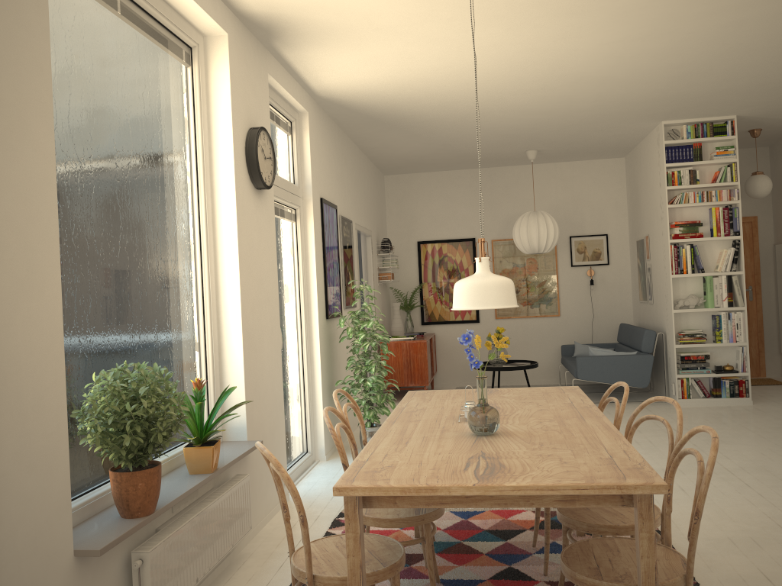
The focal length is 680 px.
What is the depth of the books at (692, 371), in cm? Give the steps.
Opposite edges: (678, 370), (711, 370)
True size ≈ 33.4 cm
Apparent size = 711 − 678 = 33 px
Distance = focal length × true size / apparent size = 680 × 33.4 / 33 = 688.2 cm
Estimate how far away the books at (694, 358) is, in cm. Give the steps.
Opposite edges: (679, 359), (710, 357)
True size ≈ 31.7 cm
Apparent size = √((710 − 679)² + (359 − 357)²) = 31 px
Distance = focal length × true size / apparent size = 680 × 31.7 / 31 = 695.4 cm
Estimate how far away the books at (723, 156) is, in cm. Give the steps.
Opposite edges: (710, 156), (735, 156)
True size ≈ 25.3 cm
Apparent size = 735 − 710 = 25 px
Distance = focal length × true size / apparent size = 680 × 25.3 / 25 = 688.2 cm
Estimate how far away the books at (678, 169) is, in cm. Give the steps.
Opposite edges: (666, 170), (692, 167)
True size ≈ 26.4 cm
Apparent size = √((692 − 666)² + (170 − 167)²) = 26 px
Distance = focal length × true size / apparent size = 680 × 26.4 / 26 = 690.5 cm
